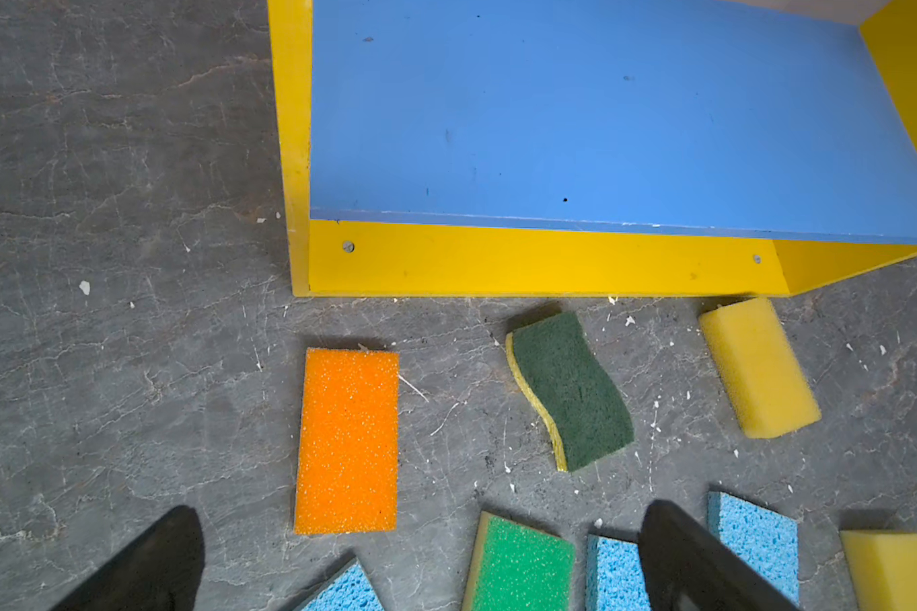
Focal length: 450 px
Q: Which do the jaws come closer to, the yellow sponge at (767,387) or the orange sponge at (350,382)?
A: the orange sponge
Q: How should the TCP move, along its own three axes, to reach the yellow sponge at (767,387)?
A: 0.310 m to the right / 0.177 m down / 0.259 m forward
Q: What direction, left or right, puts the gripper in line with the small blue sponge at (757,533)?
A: right
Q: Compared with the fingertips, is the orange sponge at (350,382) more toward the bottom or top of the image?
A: top
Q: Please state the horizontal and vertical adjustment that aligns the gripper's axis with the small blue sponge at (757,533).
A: 0.276 m to the right / 0.256 m down
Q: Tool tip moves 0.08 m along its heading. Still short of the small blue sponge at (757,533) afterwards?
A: yes
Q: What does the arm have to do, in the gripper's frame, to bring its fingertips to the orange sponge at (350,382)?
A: 0.053 m to the left / 0.124 m down / 0.201 m forward
